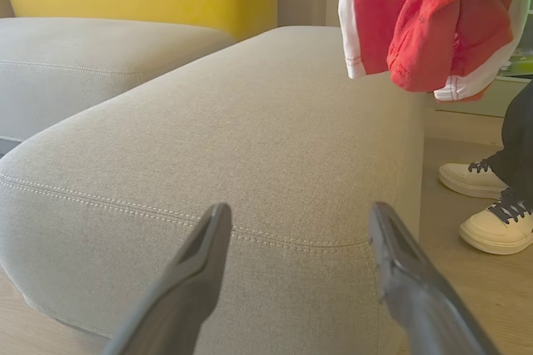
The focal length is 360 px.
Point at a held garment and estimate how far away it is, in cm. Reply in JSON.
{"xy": [429, 1], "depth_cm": 20.0}
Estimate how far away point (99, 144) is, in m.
0.455
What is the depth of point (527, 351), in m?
0.616
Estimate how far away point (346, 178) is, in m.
0.403
